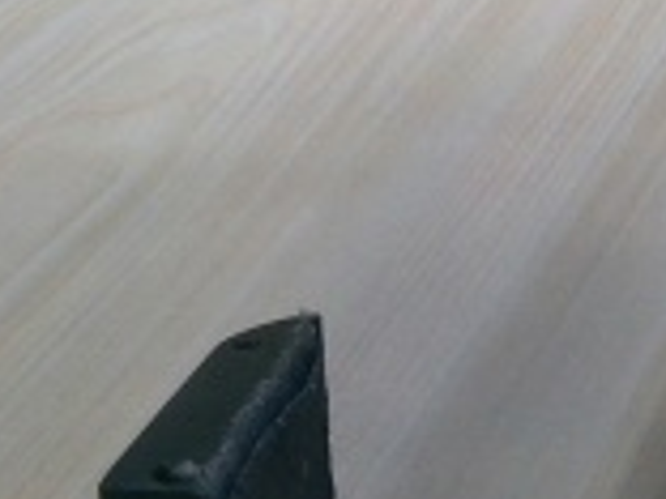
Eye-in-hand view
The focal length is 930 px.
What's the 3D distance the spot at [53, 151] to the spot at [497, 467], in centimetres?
12.7cm.
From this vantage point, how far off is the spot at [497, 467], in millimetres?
161mm.
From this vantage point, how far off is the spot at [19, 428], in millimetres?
182mm.
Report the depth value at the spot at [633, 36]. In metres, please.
0.226m.
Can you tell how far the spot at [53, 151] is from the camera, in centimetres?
22.7cm.
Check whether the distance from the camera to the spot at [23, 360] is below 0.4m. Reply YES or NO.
YES.
